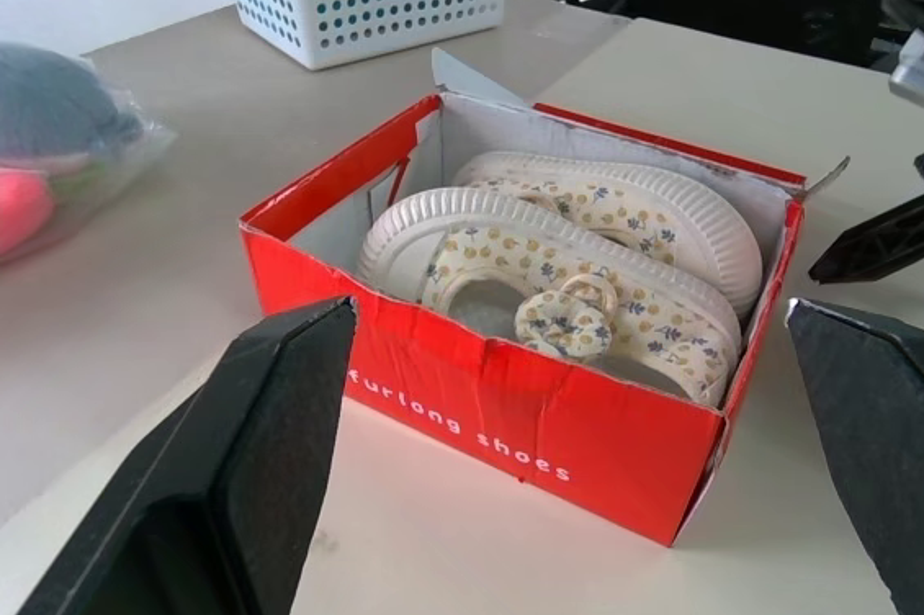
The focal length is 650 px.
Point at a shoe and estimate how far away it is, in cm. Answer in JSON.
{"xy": [656, 211], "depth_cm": 28.4}
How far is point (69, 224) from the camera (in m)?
0.34
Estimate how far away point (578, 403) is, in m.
0.21
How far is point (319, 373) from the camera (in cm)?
8.6
